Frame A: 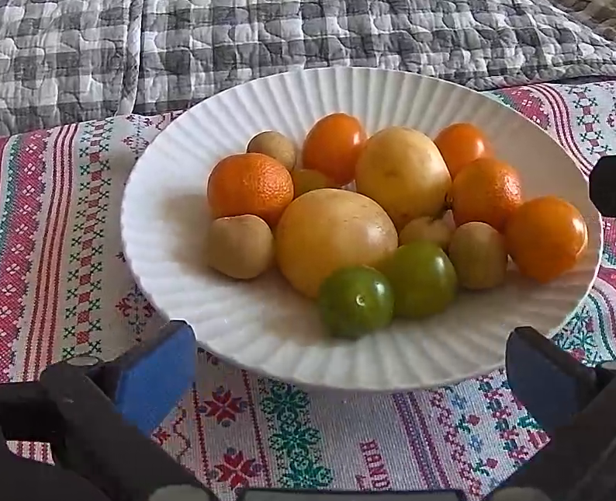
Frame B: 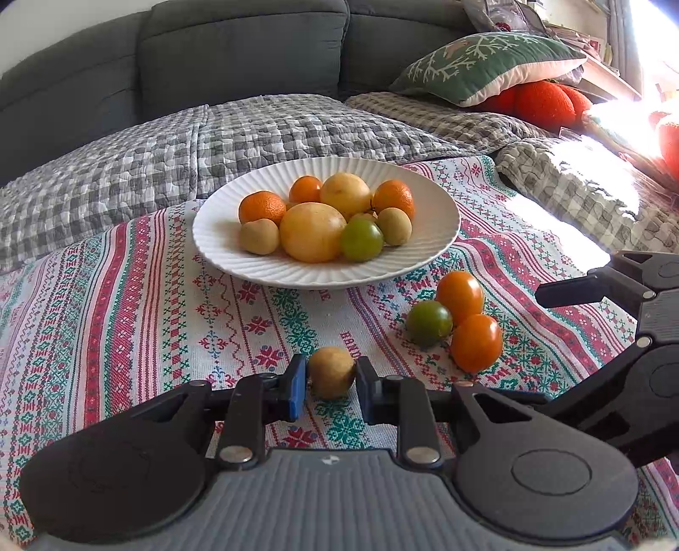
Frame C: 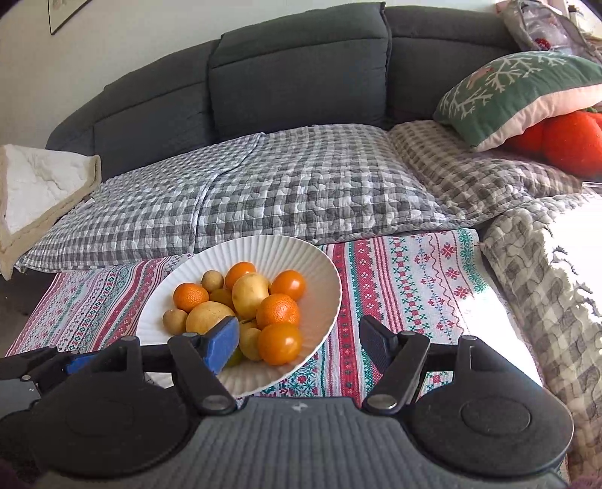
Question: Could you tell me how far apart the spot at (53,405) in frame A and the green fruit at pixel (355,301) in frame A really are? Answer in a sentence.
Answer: The vector from the spot at (53,405) in frame A to the green fruit at pixel (355,301) in frame A has a length of 5.1 inches.

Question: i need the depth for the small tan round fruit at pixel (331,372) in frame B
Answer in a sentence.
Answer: The distance from the camera to the small tan round fruit at pixel (331,372) in frame B comes out to 5.6 inches.

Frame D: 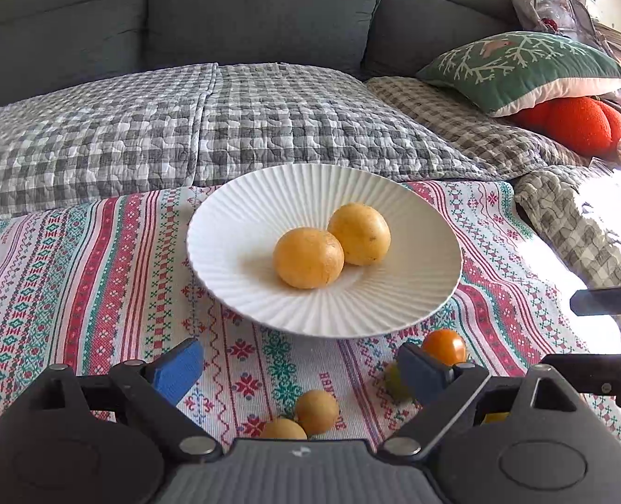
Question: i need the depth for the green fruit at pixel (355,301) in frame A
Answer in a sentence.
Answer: Along the camera's viewing axis, the green fruit at pixel (355,301) in frame A is 7.9 inches out.

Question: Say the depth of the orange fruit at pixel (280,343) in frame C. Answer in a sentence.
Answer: The range from the camera to the orange fruit at pixel (280,343) in frame C is 7.6 inches.

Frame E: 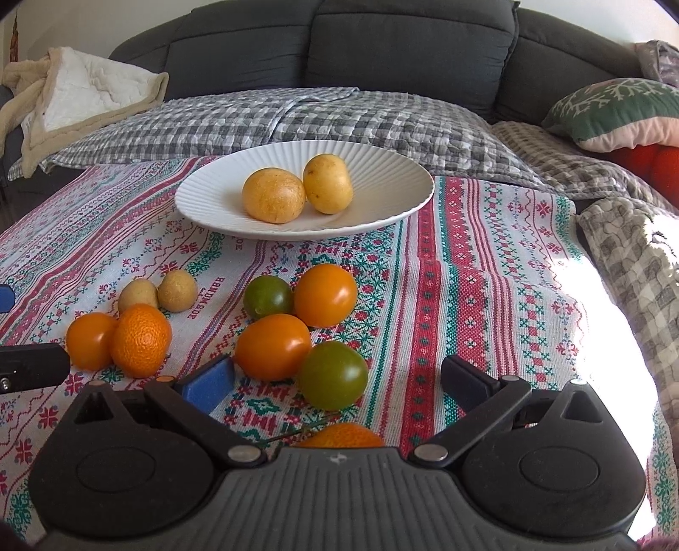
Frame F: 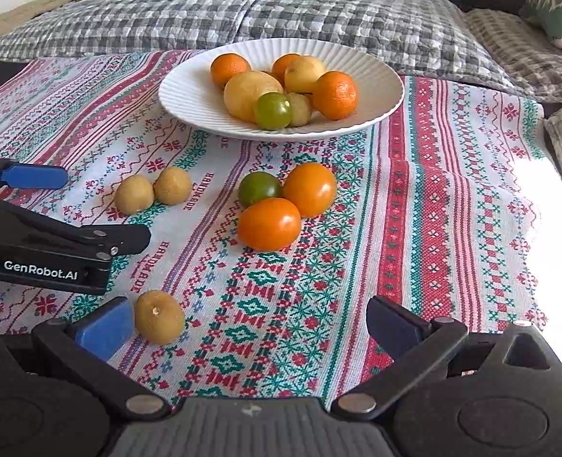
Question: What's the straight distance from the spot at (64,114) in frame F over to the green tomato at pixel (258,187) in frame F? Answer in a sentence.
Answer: The vector from the spot at (64,114) in frame F to the green tomato at pixel (258,187) in frame F has a length of 10.9 inches.

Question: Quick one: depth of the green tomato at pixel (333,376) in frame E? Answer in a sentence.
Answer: In camera coordinates, the green tomato at pixel (333,376) in frame E has a depth of 4.8 inches.

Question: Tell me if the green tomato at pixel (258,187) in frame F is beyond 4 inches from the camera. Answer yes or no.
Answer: Yes.

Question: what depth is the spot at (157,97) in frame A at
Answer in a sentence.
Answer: The spot at (157,97) in frame A has a depth from the camera of 13.9 inches.

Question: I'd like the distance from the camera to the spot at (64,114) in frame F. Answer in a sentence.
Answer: Measured from the camera, the spot at (64,114) in frame F is 13.3 inches away.

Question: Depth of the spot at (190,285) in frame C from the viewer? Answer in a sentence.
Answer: From the lens, the spot at (190,285) in frame C is about 10.7 inches away.

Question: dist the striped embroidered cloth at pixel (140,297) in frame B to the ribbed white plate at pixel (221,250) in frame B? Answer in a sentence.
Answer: Measured point to point, the striped embroidered cloth at pixel (140,297) in frame B and the ribbed white plate at pixel (221,250) in frame B are 3.2 inches apart.

